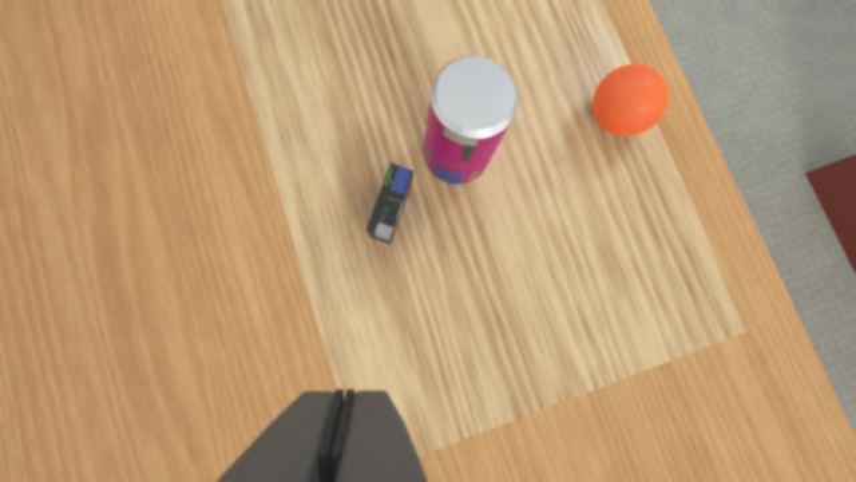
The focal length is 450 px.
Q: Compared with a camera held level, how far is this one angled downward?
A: 79°.
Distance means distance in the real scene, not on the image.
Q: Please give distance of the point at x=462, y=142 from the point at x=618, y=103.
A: 171 mm.
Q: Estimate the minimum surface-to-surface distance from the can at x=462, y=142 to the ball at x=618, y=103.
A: 104 mm.
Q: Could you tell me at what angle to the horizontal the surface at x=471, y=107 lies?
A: 0°.
